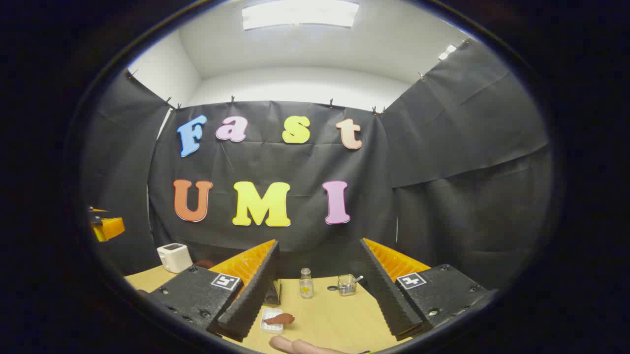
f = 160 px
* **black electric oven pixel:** Can't see any black electric oven.
* **can see the small bottle:** Yep.
